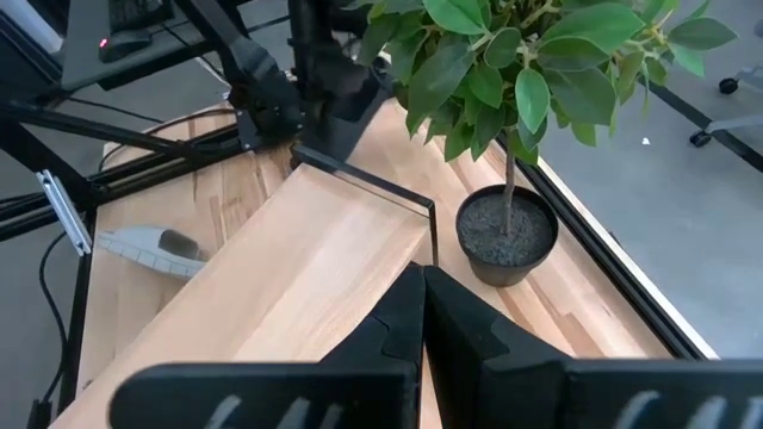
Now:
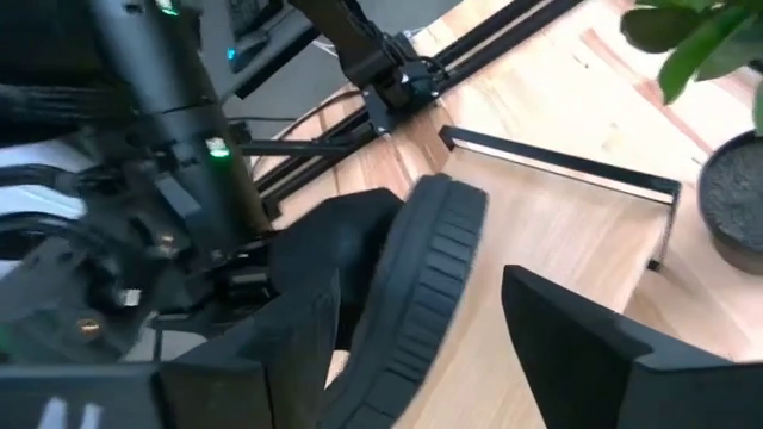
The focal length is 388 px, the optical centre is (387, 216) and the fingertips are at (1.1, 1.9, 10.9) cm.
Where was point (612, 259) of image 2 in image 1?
[391, 250]
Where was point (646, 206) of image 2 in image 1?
[417, 219]
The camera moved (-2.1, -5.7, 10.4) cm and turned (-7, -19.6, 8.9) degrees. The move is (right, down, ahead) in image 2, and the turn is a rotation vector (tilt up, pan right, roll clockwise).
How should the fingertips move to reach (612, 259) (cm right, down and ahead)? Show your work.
Match in image 1: (391, 250)
Lens distortion: small
Without the rotation = (391, 250) rotated by (7, 19.6, -8.9) degrees = (531, 191)
Disparity in x = 531 - 612 = -81 px
Pixels from centre = 531 - 387 = 144 px
Depth = (focal length * move right - pixels from centre * move ahead) / disparity = (388 * (-2.1) - 144 * 10.4) / (-81) = (-814.8 - 1497.6) / (-81) = -2312.4 / (-81) = 28.5 cm
Right of the camera = (x - centre x) * depth / focal length = (612 - 387) * 28.5 / 388 = 16.5 cm
Down from the camera = (y - centre y) * depth / focal length = (259 - 216) * 28.5 / 388 = 3.2 cm
From the fingertips = (right, down, depth) - fingertips = (16.5, 3.2, 28.5) - (1.1, 1.9, 10.9) = (15.4, 1.3, 17.6) cm
Between the fingers? no
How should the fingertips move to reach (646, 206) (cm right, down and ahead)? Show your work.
Match in image 1: (417, 219)
Lens distortion: small
Without the rotation = (417, 219) rotated by (7, 19.6, -8.9) degrees = (557, 153)
Disparity in x = 557 - 646 = -89 px
Pixels from centre = 557 - 387 = 170 px
Depth = (focal length * move right - pixels from centre * move ahead) / disparity = (388 * (-2.1) - 170 * 10.4) / (-89) = (-814.8 - 1768) / (-89) = -2582.8 / (-89) = 29.0 cm
Right of the camera: about 19.6 cm
Down from the camera: about -0.7 cm
From the fingertips = (right, down, depth) - fingertips = (19.6, -0.7, 29.0) - (1.1, 1.9, 10.9) = (18.5, -2.6, 18.1) cm
Between the fingers? no
